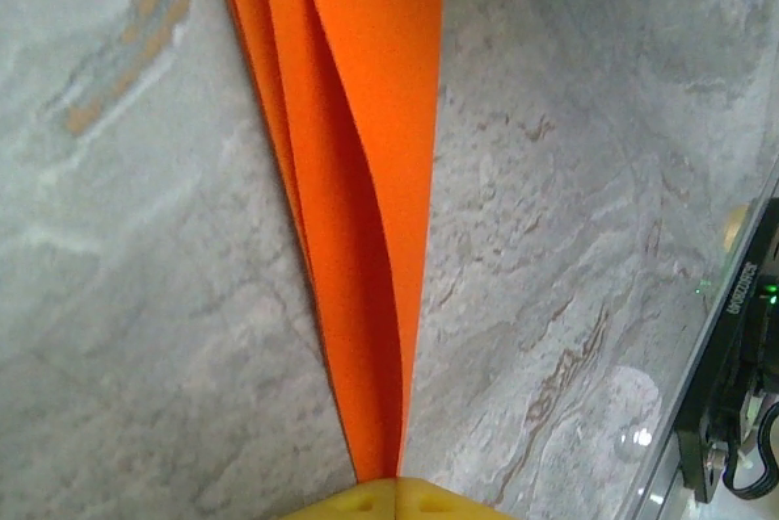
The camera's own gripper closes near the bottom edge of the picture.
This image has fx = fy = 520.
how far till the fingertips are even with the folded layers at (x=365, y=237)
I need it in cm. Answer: 1.0
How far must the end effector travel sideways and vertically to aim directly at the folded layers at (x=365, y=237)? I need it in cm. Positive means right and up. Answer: -0.4, 4.8
